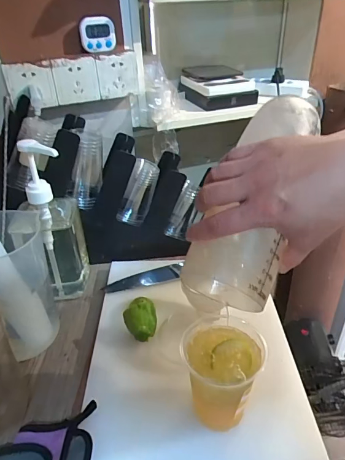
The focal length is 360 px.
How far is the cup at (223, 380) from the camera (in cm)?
44.1
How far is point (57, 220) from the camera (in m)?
0.612
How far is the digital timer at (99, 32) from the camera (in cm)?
72.4
